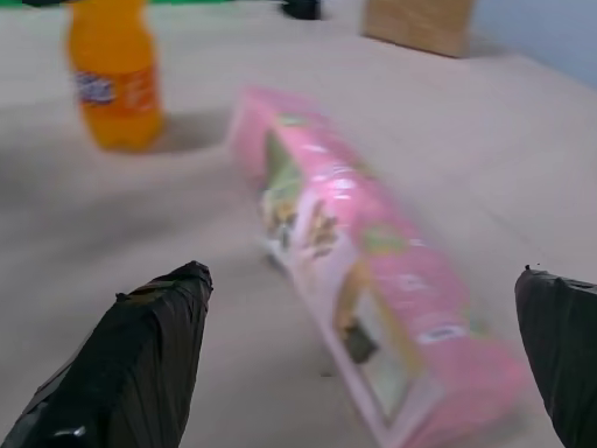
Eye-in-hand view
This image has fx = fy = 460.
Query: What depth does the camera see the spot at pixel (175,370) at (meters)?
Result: 0.080
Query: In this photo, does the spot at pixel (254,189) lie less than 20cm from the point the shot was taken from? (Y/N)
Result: N.
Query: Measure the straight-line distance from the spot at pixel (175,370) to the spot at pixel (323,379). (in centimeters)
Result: 16.7
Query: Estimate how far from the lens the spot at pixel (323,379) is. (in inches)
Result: 9.2
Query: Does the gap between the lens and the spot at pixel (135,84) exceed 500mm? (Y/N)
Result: N.
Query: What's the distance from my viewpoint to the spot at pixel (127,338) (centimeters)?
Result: 6.8
